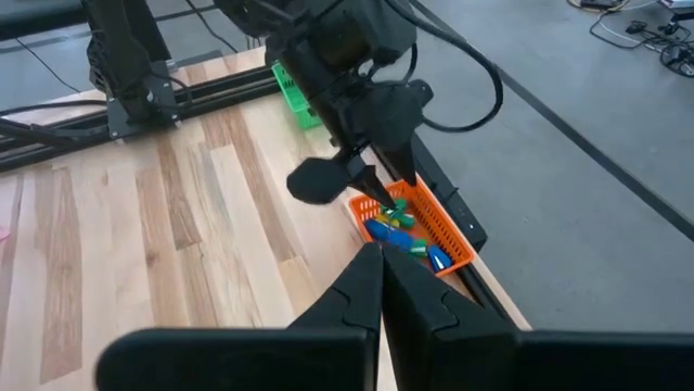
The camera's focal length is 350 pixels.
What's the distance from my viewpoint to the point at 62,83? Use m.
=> Estimated at 2.130 m.
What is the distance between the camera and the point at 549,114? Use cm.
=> 195.6 cm from the camera.
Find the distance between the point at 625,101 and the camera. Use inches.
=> Roughly 78.9 in from the viewpoint.
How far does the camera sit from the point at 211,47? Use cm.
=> Estimated at 228.8 cm.
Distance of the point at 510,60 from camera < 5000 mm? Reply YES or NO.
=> YES
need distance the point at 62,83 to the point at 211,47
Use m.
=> Around 0.914 m, point to point.
